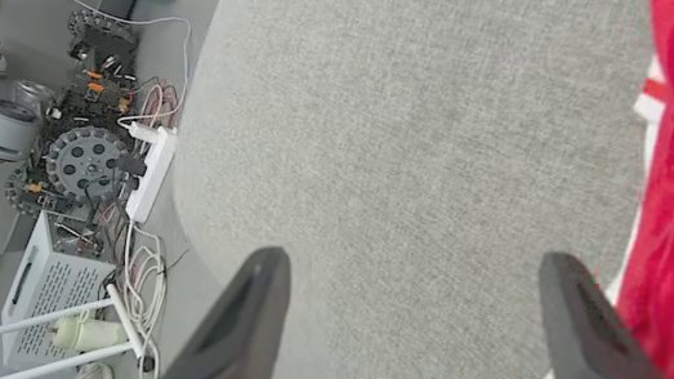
Operator: Which of these is closer to the viewer: the point at 588,311 or the point at 525,369? Tell me briefly.
Robot: The point at 588,311 is nearer the lens.
Operator: Find the depth of the point at 641,80. Answer in inches. Tell me briefly.
Robot: That's 5.9 in.
Operator: From this vantage point, how far off is the point at 101,157? Answer in inches. Tell me briefly.
Robot: Maybe 89.1 in.
Operator: Quick one: how much further out is the point at 383,111 than the point at 230,329? Answer in inches. Tell me briefly.
Robot: The point at 383,111 is farther by 6.0 in.
Operator: How far off is the point at 383,111 from the point at 588,311? Answer in inches. Tell me briefly.
Robot: It's about 6.3 in.
Operator: I'd like to know the distance between the point at 525,369 and the point at 230,329. Answer in inches. Tell me briefly.
Robot: It comes to 4.1 in.
Operator: Camera distance of the point at 108,146? Answer in inches. Tell me briefly.
Robot: Maybe 89.3 in.
